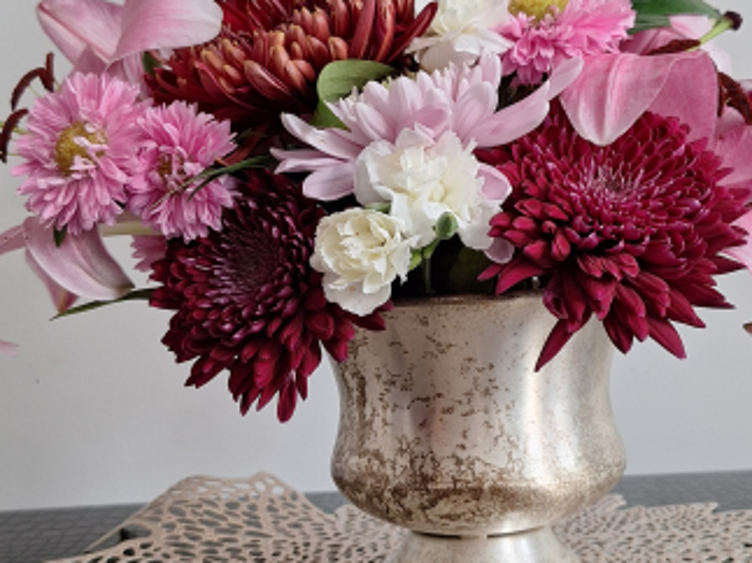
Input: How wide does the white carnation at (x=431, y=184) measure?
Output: 0.053m
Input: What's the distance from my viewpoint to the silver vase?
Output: 0.733m
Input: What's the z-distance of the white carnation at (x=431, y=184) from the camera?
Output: 0.672m
